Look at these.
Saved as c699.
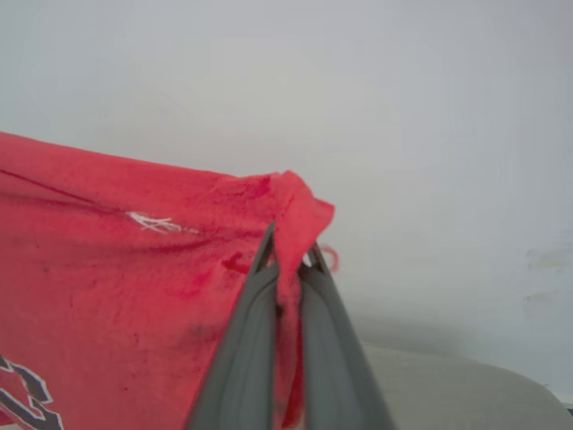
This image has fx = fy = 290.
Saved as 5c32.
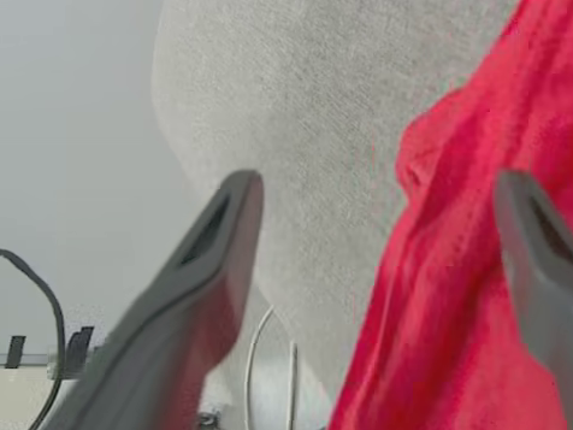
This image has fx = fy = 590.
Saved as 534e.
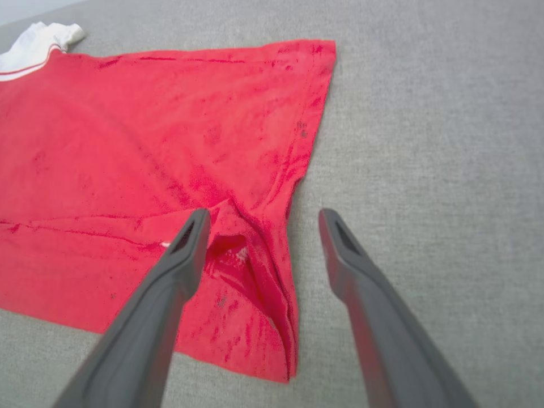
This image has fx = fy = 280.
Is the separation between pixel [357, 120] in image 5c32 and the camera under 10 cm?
no
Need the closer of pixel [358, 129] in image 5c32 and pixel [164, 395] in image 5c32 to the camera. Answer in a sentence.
Looking at pixel [358, 129] in image 5c32 and pixel [164, 395] in image 5c32, the camera sits closer to pixel [164, 395] in image 5c32.
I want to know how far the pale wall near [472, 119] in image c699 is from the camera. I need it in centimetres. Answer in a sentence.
The distance between the lens and the pale wall near [472, 119] in image c699 is 37.6 cm.
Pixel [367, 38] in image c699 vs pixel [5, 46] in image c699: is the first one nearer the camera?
yes
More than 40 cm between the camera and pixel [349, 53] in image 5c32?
no
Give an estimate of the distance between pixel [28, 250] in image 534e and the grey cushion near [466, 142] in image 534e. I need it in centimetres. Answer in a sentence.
Pixel [28, 250] in image 534e and the grey cushion near [466, 142] in image 534e are 31.0 cm apart.
